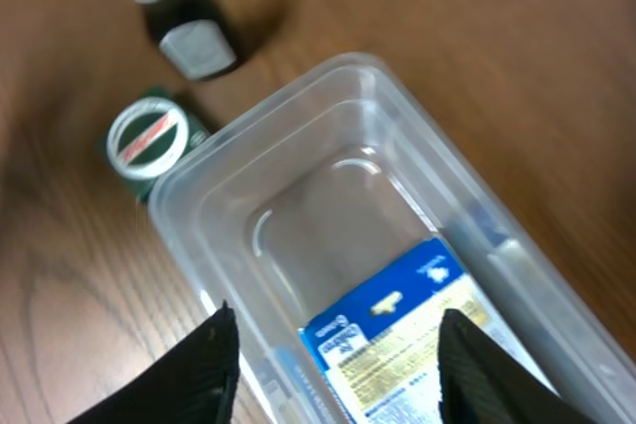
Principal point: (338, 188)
> Starting at the gripper's fingertips, how far do you go along each camera axis (x right, y down, z forward) to get to the dark bottle? Answer in mm as x, y, z.
(-92, -131, 171)
